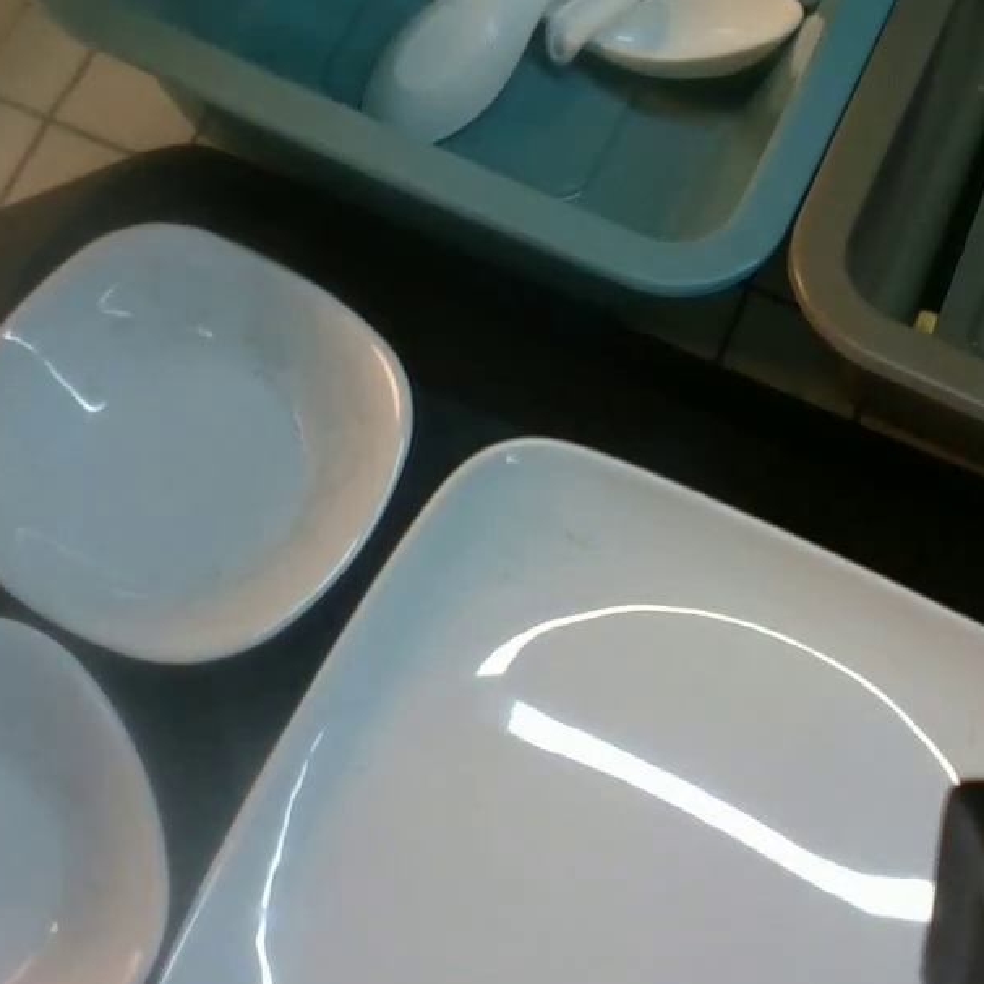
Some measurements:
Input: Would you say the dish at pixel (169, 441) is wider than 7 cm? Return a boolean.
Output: true
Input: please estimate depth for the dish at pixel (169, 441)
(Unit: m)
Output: About 0.448 m from the camera.
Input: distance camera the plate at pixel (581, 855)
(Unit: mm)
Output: Maybe 412 mm.
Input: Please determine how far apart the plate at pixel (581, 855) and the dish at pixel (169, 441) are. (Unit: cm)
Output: That's roughly 17.5 cm.
